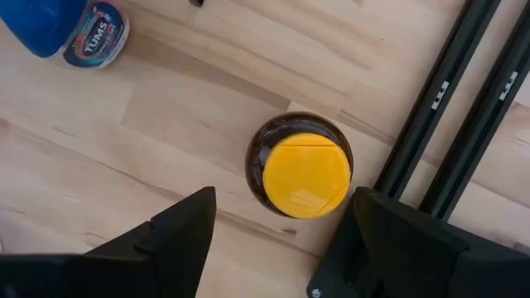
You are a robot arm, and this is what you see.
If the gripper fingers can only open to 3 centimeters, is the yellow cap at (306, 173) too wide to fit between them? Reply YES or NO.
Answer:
YES.
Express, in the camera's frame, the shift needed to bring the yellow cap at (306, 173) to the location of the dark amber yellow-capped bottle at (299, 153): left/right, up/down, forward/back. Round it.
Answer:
0 centimeters to the left, 1 centimeter up, 0 centimeters back.
